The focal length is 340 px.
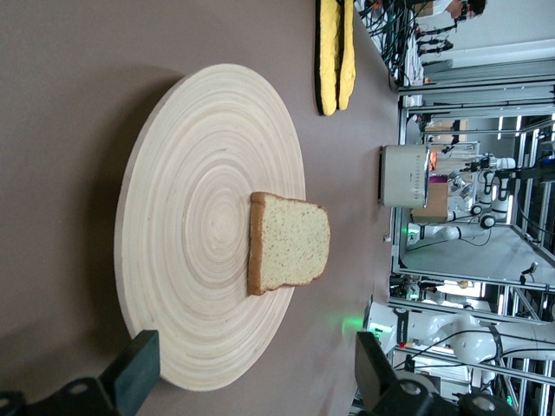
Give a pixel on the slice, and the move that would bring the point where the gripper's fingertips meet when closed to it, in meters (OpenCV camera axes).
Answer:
(288,243), offset (0.020, -0.023, 0.248)

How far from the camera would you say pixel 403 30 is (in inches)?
53.64

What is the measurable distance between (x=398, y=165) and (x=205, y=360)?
115.7 cm

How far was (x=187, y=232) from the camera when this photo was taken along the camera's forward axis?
29.5cm

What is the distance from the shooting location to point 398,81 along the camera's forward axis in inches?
66.27

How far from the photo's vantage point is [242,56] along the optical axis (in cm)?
38.0

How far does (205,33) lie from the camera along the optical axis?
12.54 inches

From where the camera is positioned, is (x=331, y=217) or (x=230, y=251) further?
(x=331, y=217)

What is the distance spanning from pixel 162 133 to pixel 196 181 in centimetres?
7.5

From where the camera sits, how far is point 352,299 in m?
1.02

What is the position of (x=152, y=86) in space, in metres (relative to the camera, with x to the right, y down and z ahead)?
(-0.101, -0.099, 0.264)

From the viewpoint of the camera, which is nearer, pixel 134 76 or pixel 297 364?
pixel 134 76

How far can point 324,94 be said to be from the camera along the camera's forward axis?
60.8 centimetres

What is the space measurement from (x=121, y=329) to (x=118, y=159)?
12.7 cm

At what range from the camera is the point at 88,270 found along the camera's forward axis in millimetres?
223

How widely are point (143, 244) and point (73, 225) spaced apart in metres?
0.04

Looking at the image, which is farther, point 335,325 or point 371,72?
point 371,72

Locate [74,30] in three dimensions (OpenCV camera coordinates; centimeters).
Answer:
(-12.6, -11.1, 20.3)
